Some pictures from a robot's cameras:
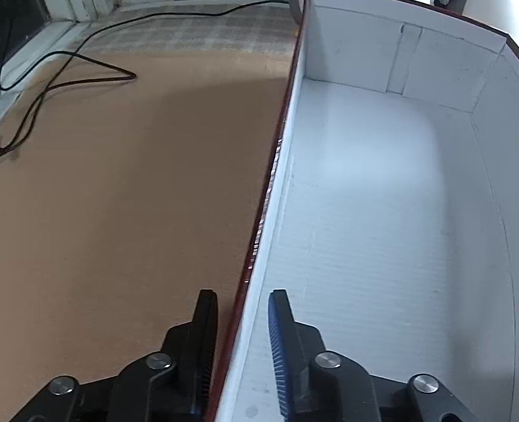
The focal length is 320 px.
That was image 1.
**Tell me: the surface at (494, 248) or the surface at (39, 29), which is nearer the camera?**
The surface at (494, 248).

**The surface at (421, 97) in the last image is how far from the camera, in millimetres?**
277mm.

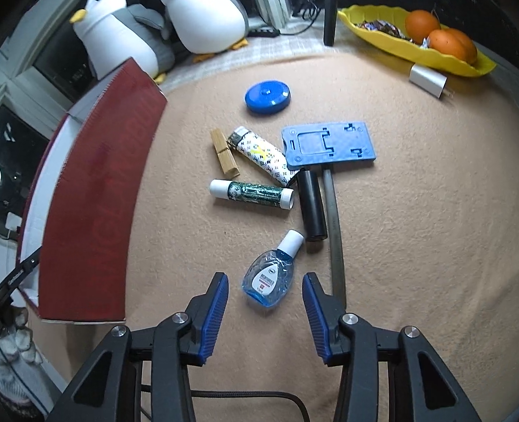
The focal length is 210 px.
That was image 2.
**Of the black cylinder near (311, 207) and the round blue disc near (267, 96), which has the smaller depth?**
The black cylinder.

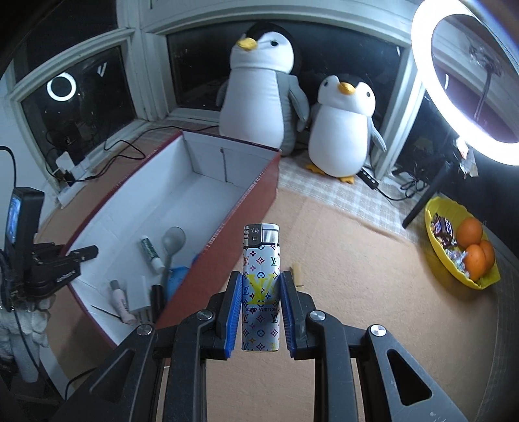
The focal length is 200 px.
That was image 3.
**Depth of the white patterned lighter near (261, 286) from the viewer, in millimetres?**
112mm.

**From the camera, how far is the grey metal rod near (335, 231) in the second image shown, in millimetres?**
148mm.

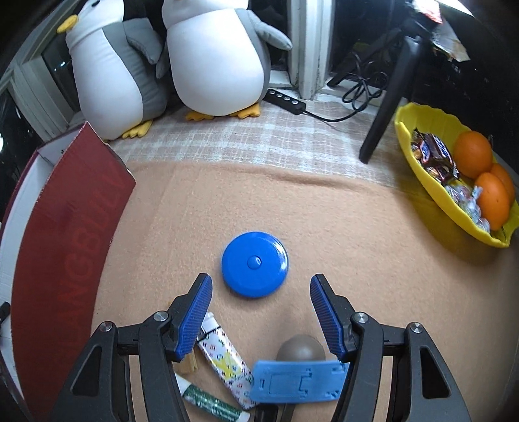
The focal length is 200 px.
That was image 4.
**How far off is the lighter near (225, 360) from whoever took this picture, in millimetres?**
117mm.

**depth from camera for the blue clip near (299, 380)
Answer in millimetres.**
102mm.

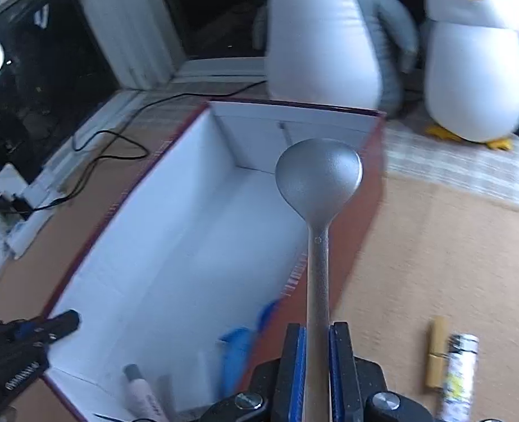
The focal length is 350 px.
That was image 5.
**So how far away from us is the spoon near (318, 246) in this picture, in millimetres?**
129mm.

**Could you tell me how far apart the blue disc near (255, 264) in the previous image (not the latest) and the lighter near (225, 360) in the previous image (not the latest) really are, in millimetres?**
76mm.

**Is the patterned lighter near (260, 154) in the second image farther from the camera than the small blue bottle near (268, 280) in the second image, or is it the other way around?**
The patterned lighter.

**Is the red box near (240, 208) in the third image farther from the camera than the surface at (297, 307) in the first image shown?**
Yes.

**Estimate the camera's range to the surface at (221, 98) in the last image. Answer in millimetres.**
353mm.

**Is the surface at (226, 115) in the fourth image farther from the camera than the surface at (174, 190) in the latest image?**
No.

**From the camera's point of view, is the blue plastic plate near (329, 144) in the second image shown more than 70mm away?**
Yes.

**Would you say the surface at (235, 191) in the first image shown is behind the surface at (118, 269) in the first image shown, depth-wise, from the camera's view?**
Yes.

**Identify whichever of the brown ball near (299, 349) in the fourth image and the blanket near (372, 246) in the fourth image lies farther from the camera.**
The blanket.

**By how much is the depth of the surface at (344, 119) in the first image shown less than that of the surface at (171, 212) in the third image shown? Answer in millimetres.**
68mm.

